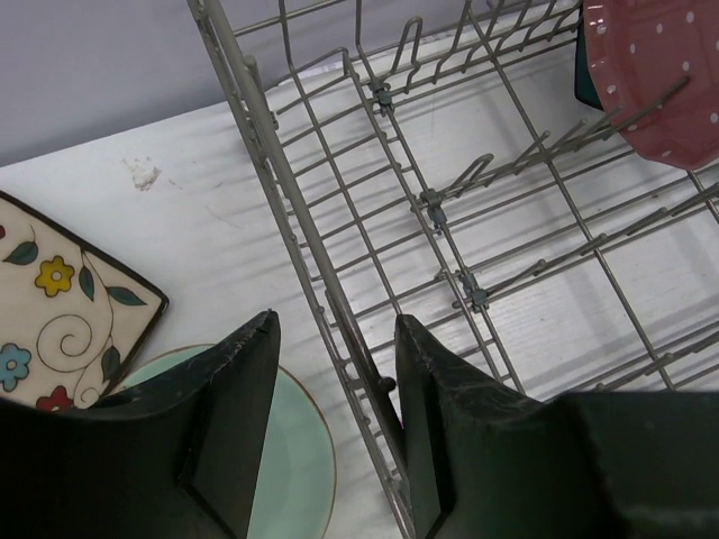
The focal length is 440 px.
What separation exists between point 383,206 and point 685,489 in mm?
372

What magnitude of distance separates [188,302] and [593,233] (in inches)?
14.22

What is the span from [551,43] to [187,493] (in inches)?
19.18

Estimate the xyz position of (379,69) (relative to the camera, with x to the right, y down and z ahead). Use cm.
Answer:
(2.6, -19.2, 41.2)

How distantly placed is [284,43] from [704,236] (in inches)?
16.04

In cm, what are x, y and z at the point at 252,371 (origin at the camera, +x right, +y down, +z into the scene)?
(-2.6, 2.5, 11.4)

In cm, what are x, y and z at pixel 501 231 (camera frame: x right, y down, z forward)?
(13.2, -3.7, 38.7)

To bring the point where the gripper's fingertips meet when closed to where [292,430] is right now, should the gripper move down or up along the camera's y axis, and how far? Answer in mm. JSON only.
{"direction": "down", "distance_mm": 106}

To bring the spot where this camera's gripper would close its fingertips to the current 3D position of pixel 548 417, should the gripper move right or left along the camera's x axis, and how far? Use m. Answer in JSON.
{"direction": "right", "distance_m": 0.023}

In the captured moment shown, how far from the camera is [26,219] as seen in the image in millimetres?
378

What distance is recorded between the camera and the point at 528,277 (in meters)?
0.381

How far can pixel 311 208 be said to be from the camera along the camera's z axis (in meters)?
0.396

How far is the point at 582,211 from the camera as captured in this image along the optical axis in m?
0.393

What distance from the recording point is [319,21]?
0.374m

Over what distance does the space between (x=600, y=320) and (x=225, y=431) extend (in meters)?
0.369

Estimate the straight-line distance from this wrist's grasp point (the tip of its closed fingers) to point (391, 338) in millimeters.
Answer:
228

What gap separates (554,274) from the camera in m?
0.381

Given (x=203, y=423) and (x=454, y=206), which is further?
(x=454, y=206)

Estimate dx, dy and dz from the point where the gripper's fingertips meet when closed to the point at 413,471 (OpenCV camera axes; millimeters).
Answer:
(20, 30, -46)

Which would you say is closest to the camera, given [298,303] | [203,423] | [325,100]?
[203,423]

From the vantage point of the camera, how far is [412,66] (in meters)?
0.412

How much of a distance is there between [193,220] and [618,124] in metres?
0.364

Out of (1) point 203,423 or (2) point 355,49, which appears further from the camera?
(2) point 355,49

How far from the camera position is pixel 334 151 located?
0.408m

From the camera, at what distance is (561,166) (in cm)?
40.1

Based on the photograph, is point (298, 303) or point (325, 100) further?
point (325, 100)

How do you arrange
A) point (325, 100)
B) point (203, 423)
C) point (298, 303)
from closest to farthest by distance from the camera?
point (203, 423) < point (298, 303) < point (325, 100)
